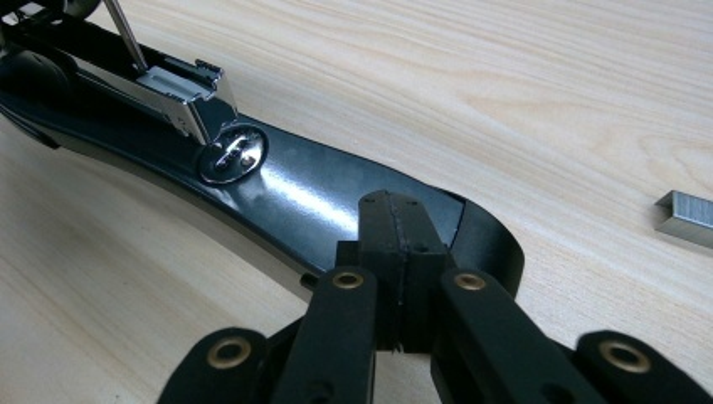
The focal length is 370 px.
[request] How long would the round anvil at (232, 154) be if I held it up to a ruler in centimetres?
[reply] 3 centimetres.
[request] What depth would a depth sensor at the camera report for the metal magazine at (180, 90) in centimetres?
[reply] 12 centimetres.
